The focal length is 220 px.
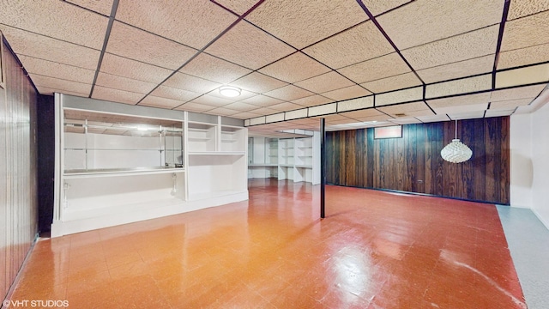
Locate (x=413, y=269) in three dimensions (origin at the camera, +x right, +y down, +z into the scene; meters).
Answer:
(1.59, 1.31, 2.48)

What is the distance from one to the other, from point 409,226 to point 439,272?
1647mm

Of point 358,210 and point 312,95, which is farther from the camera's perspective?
point 358,210

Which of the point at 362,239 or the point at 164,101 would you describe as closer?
the point at 362,239

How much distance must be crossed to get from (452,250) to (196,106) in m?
4.78

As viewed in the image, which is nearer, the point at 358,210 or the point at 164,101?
the point at 164,101

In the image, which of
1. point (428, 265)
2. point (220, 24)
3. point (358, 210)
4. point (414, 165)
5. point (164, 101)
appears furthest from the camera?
point (414, 165)

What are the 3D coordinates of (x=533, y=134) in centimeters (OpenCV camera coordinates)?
(569, -44, 477)

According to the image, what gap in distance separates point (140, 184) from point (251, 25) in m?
4.73

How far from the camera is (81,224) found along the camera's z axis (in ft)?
11.9

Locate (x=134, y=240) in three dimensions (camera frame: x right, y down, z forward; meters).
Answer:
(-2.12, 1.30, 3.29)

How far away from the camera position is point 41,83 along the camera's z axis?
2936 millimetres

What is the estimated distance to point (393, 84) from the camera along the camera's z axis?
9.77 feet

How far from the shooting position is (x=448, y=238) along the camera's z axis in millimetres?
3379

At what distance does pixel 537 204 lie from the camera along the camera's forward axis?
455 centimetres

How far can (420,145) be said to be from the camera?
22.0 ft

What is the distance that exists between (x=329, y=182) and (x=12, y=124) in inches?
337

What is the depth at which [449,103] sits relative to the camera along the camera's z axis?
316 centimetres

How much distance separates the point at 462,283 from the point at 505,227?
9.08 ft

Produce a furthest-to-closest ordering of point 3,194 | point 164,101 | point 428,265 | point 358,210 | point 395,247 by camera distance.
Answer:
point 358,210, point 164,101, point 395,247, point 428,265, point 3,194

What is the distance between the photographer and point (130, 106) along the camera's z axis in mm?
4176

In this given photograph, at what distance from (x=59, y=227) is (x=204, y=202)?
2454 millimetres

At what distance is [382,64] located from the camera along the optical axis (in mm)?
2311
